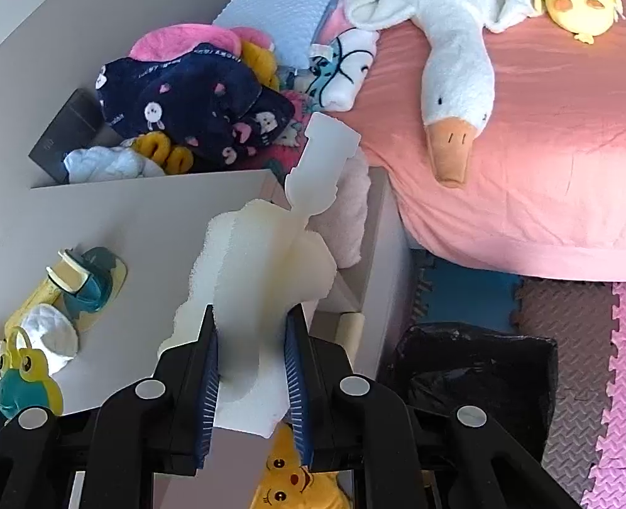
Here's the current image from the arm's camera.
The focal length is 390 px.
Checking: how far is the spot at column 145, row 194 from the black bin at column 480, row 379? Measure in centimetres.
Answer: 79.9
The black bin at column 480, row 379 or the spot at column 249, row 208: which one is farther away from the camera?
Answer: black bin at column 480, row 379
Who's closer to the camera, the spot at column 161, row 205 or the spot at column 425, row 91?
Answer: spot at column 161, row 205
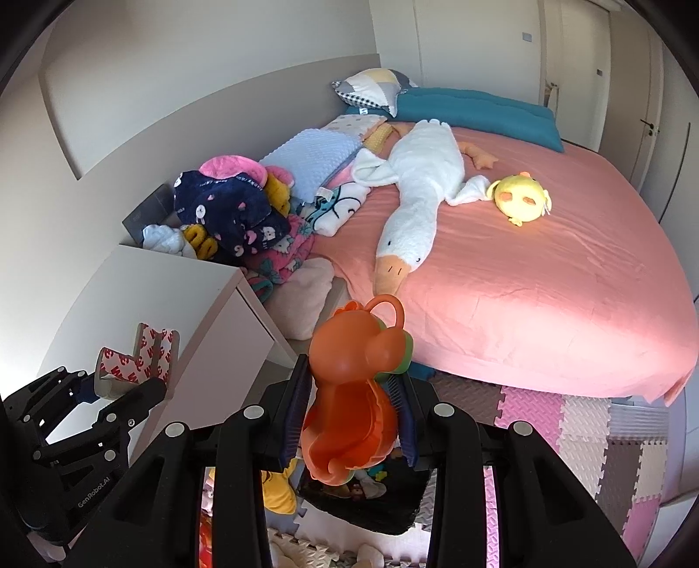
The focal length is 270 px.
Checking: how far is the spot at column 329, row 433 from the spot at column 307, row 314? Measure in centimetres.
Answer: 55.1
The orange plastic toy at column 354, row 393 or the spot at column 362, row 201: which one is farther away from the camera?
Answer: spot at column 362, row 201
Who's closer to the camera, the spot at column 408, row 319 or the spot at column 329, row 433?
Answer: spot at column 329, row 433
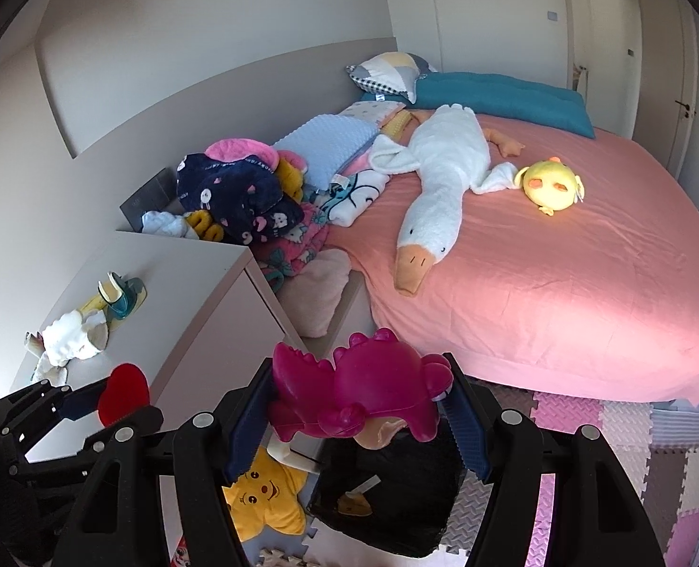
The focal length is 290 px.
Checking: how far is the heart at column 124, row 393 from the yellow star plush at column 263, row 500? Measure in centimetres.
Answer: 78.0
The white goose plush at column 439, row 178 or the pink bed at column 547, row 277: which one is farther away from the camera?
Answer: white goose plush
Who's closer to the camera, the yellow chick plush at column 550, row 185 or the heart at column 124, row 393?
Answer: heart
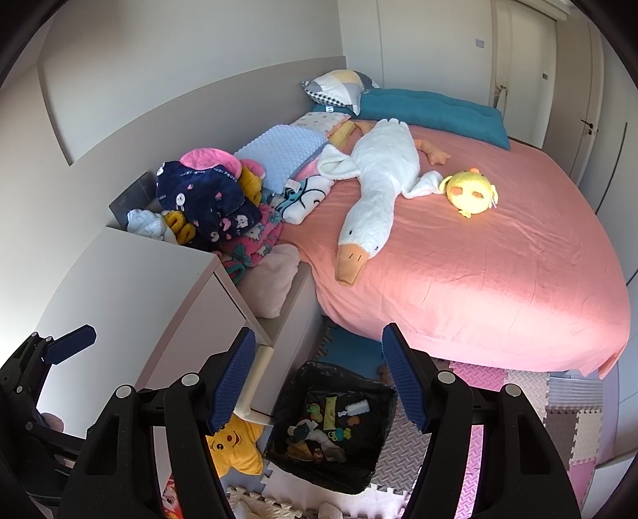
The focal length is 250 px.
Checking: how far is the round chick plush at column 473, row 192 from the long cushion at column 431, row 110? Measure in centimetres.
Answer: 96.0
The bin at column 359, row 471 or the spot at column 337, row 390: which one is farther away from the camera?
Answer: spot at column 337, row 390
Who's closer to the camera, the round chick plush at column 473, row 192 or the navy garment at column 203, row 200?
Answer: navy garment
